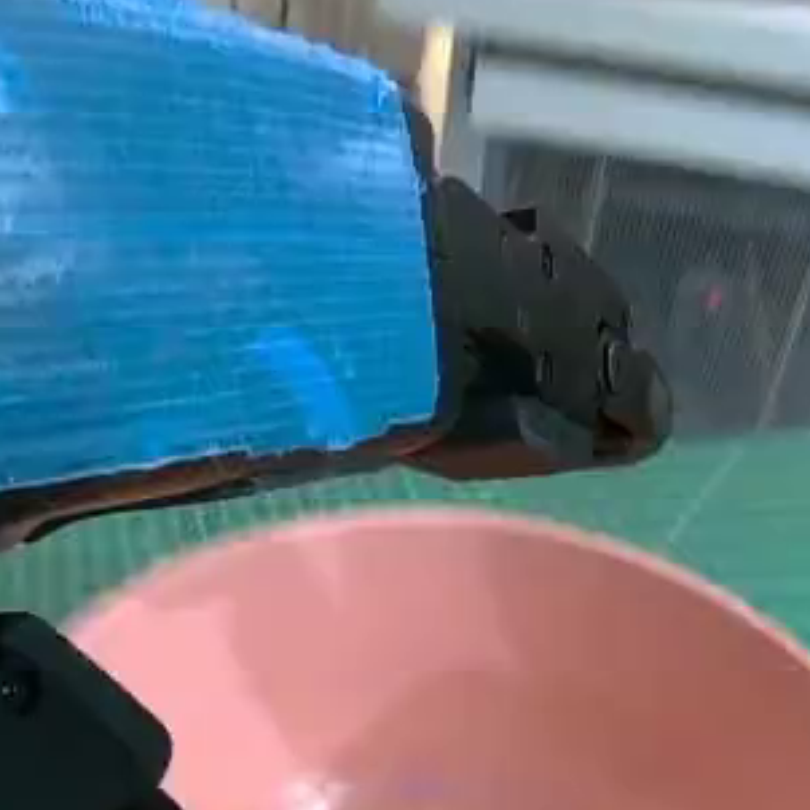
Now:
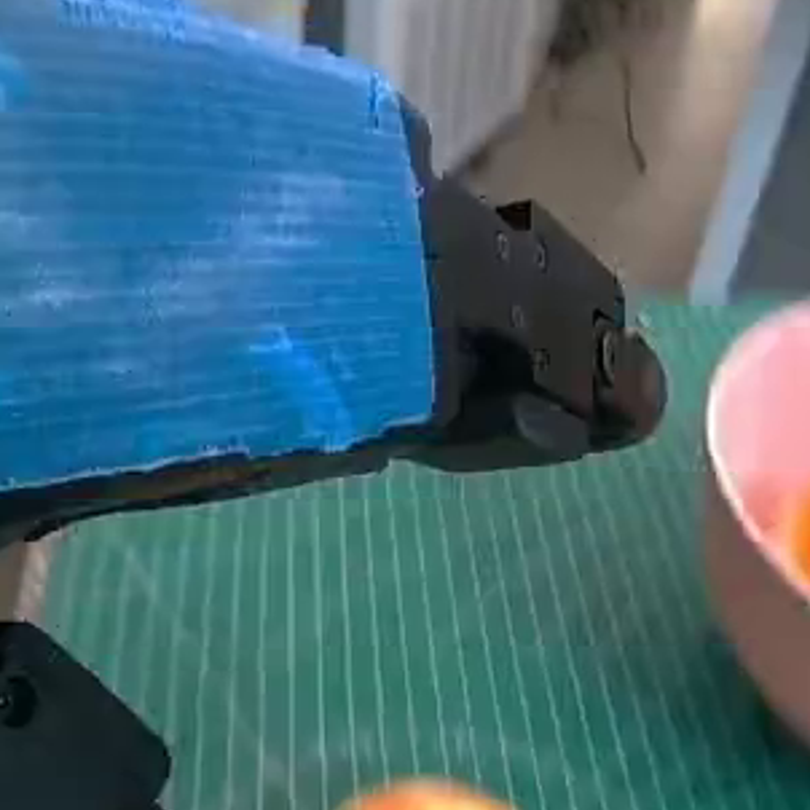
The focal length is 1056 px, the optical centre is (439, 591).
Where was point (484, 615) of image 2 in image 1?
out of view
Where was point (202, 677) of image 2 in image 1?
out of view
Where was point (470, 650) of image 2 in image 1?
out of view
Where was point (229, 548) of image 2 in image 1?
out of view
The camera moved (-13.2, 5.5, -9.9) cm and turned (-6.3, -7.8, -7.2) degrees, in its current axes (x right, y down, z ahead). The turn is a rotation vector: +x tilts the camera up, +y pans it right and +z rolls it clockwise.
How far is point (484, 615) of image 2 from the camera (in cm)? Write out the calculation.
Match in image 1: out of view, so can't triangulate
Depth: about 37.5 cm
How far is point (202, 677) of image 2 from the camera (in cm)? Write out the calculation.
Match in image 1: out of view, so can't triangulate
Depth: about 34.4 cm
